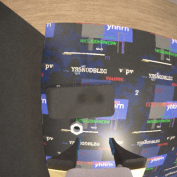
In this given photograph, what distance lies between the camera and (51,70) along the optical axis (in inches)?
9.65

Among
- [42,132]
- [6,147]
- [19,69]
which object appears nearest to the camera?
[6,147]

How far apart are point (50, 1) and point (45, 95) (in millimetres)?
1270

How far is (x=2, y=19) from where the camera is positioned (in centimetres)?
14.3

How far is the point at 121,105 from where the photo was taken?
25.6cm

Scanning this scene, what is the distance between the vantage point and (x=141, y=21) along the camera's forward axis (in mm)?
1034

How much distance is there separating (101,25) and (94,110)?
7.37 inches

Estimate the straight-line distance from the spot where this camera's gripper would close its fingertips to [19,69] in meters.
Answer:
0.219

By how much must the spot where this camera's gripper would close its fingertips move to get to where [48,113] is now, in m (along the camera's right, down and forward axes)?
(-0.097, -0.014, 0.102)

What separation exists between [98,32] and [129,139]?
26.4 cm

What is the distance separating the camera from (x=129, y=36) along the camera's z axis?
0.773 feet

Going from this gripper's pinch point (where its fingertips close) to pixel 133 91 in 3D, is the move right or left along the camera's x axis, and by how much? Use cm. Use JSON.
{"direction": "right", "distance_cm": 9.2}

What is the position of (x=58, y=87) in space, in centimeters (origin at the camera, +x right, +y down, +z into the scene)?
(-6.2, -0.1, 24.2)

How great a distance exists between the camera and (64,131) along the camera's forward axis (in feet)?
0.865

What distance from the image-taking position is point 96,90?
0.796ft

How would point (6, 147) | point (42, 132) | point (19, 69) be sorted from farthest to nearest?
1. point (42, 132)
2. point (19, 69)
3. point (6, 147)

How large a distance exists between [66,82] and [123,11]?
3.902 ft

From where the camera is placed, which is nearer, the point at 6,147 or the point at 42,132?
the point at 6,147

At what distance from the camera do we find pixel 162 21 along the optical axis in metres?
1.025

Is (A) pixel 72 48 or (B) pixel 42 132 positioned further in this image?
(B) pixel 42 132

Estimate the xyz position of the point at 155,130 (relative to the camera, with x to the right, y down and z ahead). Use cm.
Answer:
(17.9, 11.2, 26.6)

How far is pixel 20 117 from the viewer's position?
0.249m

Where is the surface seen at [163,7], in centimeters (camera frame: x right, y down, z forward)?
(92.2, -99.0, 99.8)

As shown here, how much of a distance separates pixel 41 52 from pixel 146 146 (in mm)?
431

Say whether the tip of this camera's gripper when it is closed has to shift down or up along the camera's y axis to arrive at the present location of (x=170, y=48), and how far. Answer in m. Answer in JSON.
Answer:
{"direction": "up", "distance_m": 0.169}

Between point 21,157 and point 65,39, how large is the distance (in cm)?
30.9
